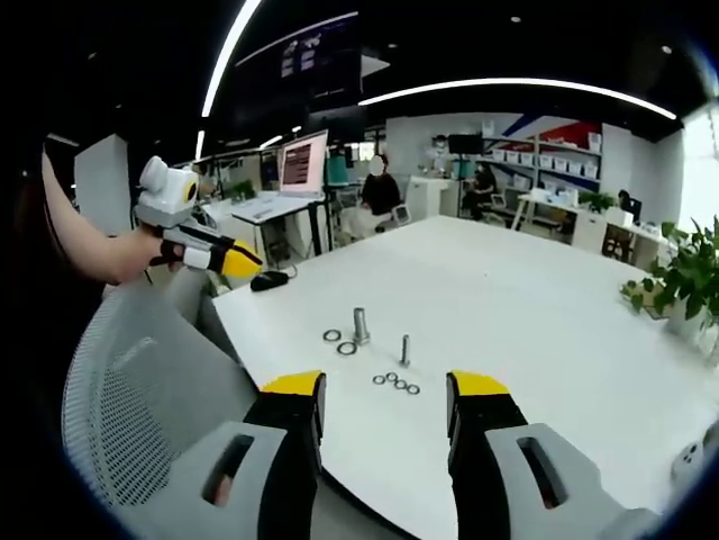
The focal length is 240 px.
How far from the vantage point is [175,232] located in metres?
0.201

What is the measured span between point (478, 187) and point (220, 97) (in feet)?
16.261

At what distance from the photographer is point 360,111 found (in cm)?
149.4

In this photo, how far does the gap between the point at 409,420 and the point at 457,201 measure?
3.823 metres

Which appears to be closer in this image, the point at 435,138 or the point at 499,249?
the point at 499,249

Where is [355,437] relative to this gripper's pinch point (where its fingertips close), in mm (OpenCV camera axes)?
(-36, 149, 107)

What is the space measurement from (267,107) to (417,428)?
5.111 meters

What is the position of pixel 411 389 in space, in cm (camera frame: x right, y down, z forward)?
(5.0, 17.1, 30.2)

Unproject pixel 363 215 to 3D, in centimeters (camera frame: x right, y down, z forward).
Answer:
(-13.8, -57.8, 253.9)

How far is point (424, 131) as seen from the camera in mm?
4881

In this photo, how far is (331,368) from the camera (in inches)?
13.54

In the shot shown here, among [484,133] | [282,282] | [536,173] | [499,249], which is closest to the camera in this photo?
[282,282]

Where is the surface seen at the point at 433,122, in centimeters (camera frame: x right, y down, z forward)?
(133.0, -342.3, 468.3)

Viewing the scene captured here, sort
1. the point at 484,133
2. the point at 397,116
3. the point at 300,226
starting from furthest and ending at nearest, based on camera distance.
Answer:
the point at 397,116, the point at 484,133, the point at 300,226

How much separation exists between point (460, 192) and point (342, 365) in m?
3.790

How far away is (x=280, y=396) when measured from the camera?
0.263 ft

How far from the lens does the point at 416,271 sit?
64.1 cm

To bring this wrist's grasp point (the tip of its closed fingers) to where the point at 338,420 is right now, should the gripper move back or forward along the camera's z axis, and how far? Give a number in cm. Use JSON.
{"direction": "forward", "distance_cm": 13.0}

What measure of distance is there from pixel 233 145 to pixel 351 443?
6044mm

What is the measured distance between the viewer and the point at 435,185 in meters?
3.352

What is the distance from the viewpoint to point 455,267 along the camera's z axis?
2.168 feet

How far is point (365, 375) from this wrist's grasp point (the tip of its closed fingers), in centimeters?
22.9

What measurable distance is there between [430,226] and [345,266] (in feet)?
1.761

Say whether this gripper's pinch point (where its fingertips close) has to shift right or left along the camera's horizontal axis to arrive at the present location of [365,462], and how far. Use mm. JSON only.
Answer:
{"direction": "left", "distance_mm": 23}

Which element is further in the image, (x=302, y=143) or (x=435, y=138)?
(x=435, y=138)

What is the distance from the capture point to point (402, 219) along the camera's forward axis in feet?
8.329

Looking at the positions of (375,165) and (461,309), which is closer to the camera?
(461,309)
